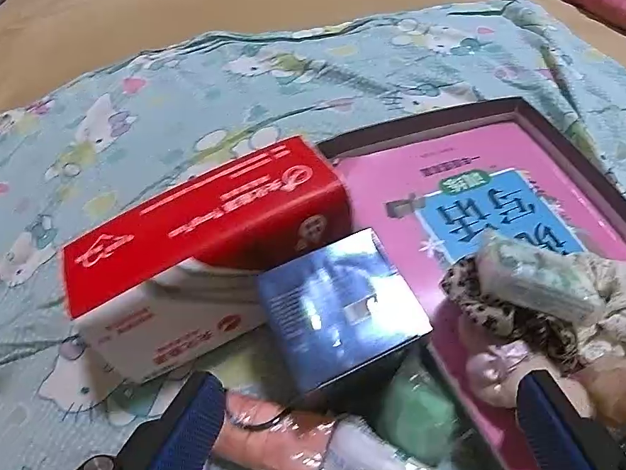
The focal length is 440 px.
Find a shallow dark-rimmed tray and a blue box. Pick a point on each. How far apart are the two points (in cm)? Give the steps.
Shallow dark-rimmed tray: pixel (527, 111), depth ≈ 39.8 cm
Blue box: pixel (339, 309), depth ≈ 22.3 cm
Difference across the image ≈ 24.3 cm
Depth difference = 39.8 − 22.3 = 17.5 cm
Distance = √(difference across the image² + depth difference²) = √(24.3² + 17.5²) = 29.9 cm
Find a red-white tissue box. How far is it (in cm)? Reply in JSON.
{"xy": [194, 253], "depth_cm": 21.6}
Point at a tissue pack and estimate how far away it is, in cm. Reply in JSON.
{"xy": [541, 277], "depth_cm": 22.9}
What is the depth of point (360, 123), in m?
0.412
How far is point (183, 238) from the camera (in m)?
0.220
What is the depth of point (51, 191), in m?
0.341
